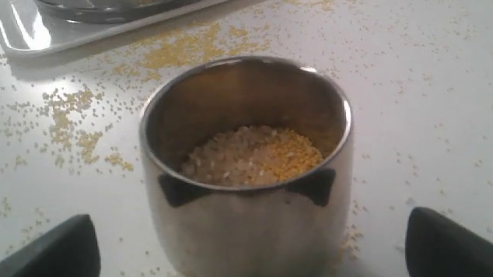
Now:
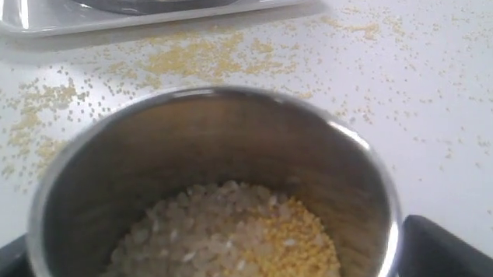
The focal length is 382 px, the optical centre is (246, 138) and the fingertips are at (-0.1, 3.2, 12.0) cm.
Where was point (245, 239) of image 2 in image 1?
[261, 158]
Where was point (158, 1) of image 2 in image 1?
[140, 8]
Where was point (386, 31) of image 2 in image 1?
[340, 1]
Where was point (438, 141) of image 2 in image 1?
[392, 82]
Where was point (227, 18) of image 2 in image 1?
[202, 12]
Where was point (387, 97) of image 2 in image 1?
[348, 55]
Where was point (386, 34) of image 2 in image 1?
[340, 4]
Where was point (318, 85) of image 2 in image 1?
[291, 55]
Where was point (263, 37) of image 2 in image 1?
[237, 23]
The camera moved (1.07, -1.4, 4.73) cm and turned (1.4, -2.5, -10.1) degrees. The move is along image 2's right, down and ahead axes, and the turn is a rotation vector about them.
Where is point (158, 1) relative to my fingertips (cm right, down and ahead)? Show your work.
In image 1: (140, 8)
Lens distortion: small
Without the rotation = (140, 8) rotated by (-1.4, 2.5, 10.1) degrees = (182, 5)
Shift in x = 182 - 158 = 24 px
Pixels from centre = 182 - 246 = -64 px
Depth = (focal length * move right - pixels from centre * move ahead) / shift = (382 * 1.07 - (-64) * 4.73) / 24 = (408.74 - (-302.72)) / 24 = 711.46 / 24 = 29.6 cm
Right of the camera ≈ -6.8 cm
Down from the camera ≈ -10.5 cm
From the fingertips = (right, down, depth) - fingertips = (-6.8, -10.5, 29.6) - (-0.1, 3.2, 12.0) = (-6.7, -13.7, 17.6) cm
Between the fingers? no
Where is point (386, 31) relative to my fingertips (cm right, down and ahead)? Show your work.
In image 1: (340, 1)
Lens distortion: small
Without the rotation = (340, 1) rotated by (-1.4, 2.5, 10.1) degrees = (379, 30)
Shift in x = 379 - 386 = -7 px, too small to triangulate
Depth by eye ≈ 31.4 cm
Right of the camera = (x - centre x) * depth / focal length = (386 - 246) * 31.4 / 382 = 11.5 cm
Down from the camera = (y - centre y) * depth / focal length = (31 - 138) * 31.4 / 382 = -8.8 cm
From the fingertips = (right, down, depth) - fingertips = (11.5, -8.8, 31.4) - (-0.1, 3.2, 12.0) = (11.6, -12.0, 19.4) cm
Between the fingers? no
